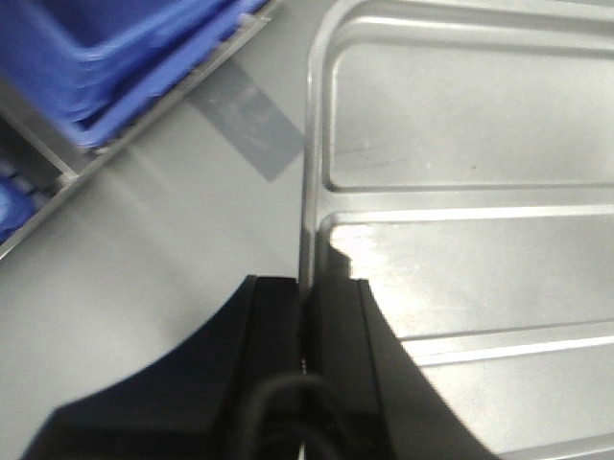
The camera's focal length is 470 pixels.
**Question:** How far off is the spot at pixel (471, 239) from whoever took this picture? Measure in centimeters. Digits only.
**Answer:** 14.1

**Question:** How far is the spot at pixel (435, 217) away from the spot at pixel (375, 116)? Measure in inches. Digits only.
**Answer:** 1.3

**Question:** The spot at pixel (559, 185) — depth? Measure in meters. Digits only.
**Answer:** 0.146

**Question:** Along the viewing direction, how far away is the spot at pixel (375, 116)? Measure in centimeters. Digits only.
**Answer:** 13.4

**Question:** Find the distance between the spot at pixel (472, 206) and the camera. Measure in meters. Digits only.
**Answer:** 0.141

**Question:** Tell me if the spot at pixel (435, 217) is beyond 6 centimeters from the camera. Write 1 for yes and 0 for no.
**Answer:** 1

